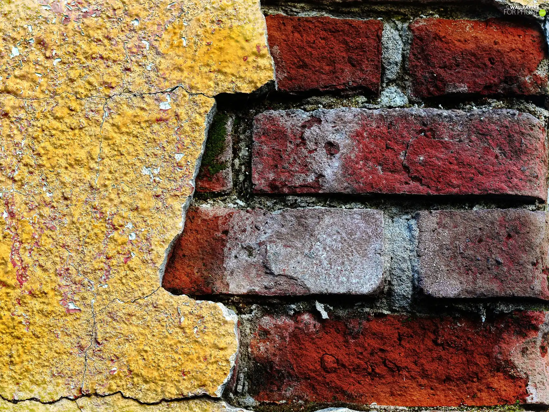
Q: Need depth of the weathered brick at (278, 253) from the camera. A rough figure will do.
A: The weathered brick at (278, 253) sits about 49 centimeters away.
